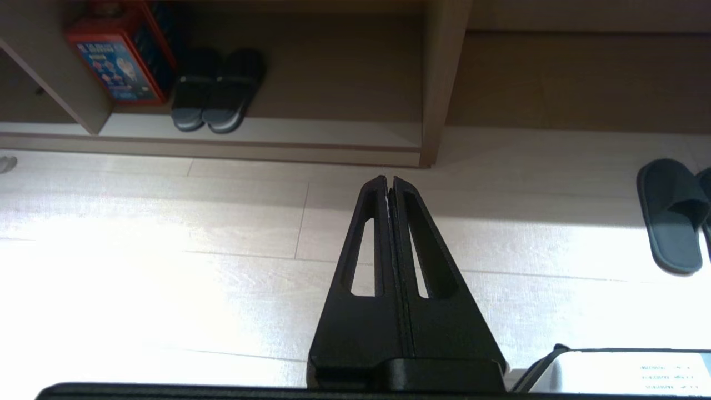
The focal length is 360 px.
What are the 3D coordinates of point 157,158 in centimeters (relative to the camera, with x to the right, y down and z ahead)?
(-51.5, -11.4, 92.6)

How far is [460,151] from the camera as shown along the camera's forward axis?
89.0 cm

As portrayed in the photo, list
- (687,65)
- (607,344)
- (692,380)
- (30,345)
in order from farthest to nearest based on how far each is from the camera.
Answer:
(687,65) → (30,345) → (607,344) → (692,380)

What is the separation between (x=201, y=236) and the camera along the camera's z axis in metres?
0.811

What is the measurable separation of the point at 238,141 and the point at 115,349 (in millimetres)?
495

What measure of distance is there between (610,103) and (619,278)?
490mm

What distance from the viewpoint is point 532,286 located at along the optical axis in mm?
719

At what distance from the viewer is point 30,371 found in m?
0.678

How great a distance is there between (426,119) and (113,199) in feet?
2.504

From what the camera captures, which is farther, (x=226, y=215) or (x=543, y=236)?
(x=226, y=215)

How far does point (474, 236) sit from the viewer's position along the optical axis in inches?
30.66

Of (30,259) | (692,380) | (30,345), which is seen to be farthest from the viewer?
(30,259)

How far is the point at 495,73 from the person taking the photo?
1015 mm

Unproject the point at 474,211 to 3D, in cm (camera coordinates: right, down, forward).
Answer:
(26.1, 1.9, 80.9)

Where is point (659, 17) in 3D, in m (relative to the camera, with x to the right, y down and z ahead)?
(0.852, -0.523, 1.016)

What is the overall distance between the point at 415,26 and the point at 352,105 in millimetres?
345

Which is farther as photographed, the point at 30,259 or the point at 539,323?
the point at 30,259

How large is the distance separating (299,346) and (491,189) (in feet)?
1.771

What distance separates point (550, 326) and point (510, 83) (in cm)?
64.6

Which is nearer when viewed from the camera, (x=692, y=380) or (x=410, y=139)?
(x=692, y=380)

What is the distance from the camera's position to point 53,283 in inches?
30.25

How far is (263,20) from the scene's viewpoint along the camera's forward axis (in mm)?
1072

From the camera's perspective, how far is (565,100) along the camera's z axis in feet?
3.121
